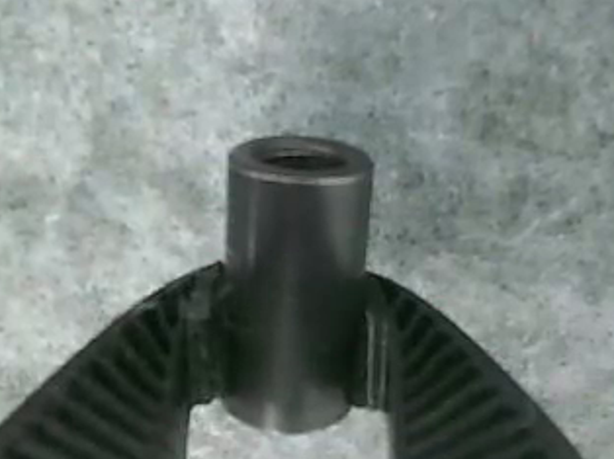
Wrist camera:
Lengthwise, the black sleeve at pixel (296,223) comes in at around 0.039 meters.
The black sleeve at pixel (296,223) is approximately 0.018 meters in width.
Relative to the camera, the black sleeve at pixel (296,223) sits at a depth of 0.110 meters.
